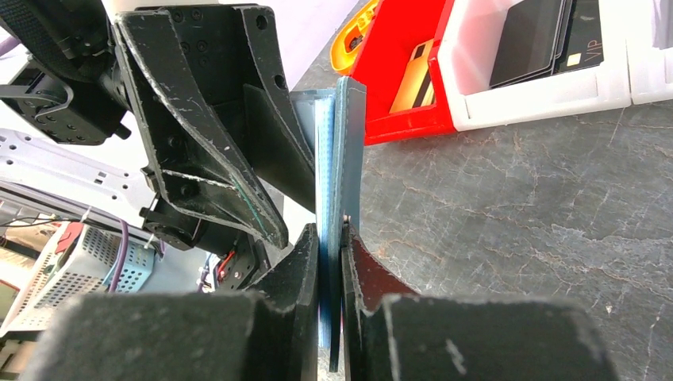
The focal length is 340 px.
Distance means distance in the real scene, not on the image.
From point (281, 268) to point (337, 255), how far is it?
0.071 ft

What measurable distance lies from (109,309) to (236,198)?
0.142 meters

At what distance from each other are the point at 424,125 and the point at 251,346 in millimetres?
318

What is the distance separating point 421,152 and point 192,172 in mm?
247

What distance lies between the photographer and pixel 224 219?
0.597ft

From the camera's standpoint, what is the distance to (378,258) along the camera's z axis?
33.7 centimetres

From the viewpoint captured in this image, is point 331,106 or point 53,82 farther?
point 53,82

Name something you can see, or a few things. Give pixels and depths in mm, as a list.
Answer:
- card holder [350, 159]: 115 mm

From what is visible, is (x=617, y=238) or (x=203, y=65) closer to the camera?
(x=203, y=65)

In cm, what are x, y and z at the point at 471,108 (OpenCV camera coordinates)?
(11.4, -6.9, 28.4)

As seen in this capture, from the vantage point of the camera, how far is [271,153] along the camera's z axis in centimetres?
19.8

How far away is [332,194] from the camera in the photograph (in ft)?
0.357

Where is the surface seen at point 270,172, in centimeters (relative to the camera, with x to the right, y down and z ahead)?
(-3.9, -1.1, 20.6)

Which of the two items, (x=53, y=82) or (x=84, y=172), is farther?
(x=84, y=172)

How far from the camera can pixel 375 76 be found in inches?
15.75

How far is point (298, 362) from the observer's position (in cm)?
5.8

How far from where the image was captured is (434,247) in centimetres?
29.8

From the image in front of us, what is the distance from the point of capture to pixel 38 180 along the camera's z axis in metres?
0.399
